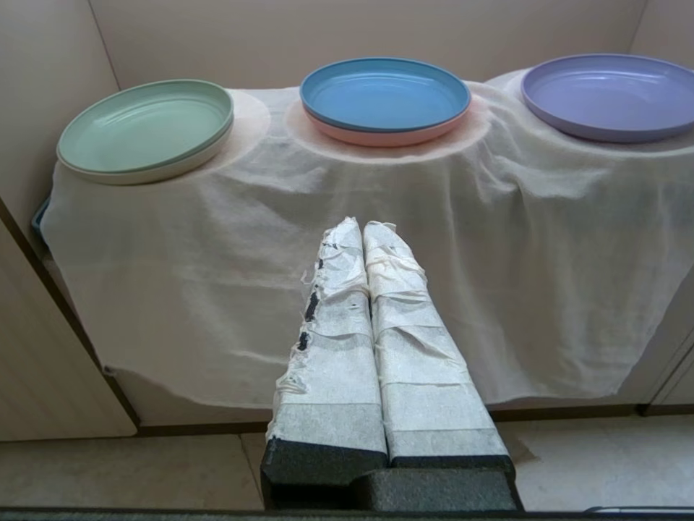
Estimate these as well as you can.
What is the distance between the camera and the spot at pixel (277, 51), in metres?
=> Estimated at 0.711 metres.
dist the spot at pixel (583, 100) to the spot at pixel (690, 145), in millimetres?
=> Roughly 132 millimetres.
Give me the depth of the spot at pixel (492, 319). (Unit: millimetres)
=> Roughly 540 millimetres from the viewpoint.
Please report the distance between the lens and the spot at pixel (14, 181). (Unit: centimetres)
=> 45.9 centimetres or so.
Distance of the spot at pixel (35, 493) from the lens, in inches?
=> It's about 27.8 inches away.
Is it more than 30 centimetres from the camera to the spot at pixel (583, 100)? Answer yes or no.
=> yes
